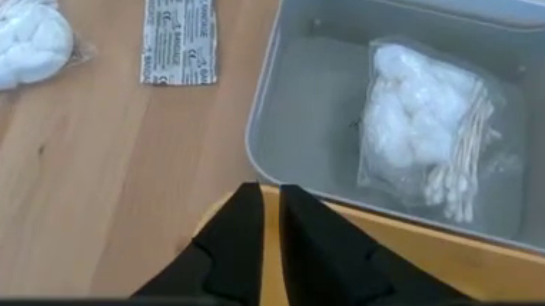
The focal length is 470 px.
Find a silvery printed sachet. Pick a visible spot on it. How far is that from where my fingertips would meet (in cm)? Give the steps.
Where the fingertips would meet: pixel (276, 205), depth ≈ 10.9 cm
Silvery printed sachet: pixel (179, 49), depth ≈ 35.0 cm
Forward = object depth - fingertip depth = 35.0 - 10.9 = 24.1 cm
Right of the fingertips ≈ -5.0 cm
Down from the fingertips ≈ -7.7 cm
Straight-line distance = √(forward² + right² + down²) = √(24.1² + (-5.0)² + (-7.7)²) = 25.8 cm
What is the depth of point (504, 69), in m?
0.32
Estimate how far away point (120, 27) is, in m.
0.36
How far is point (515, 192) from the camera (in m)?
0.30
